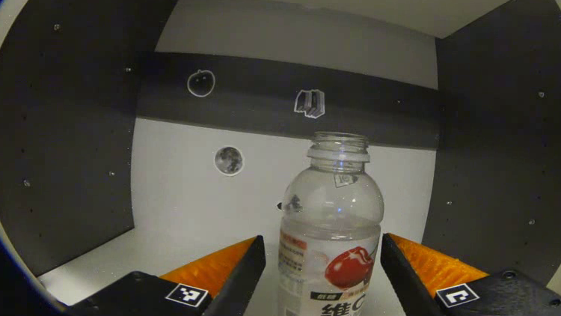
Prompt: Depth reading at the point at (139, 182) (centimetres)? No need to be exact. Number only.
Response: 30

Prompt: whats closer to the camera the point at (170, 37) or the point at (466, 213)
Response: point at (466, 213)

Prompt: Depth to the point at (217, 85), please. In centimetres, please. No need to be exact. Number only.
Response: 30

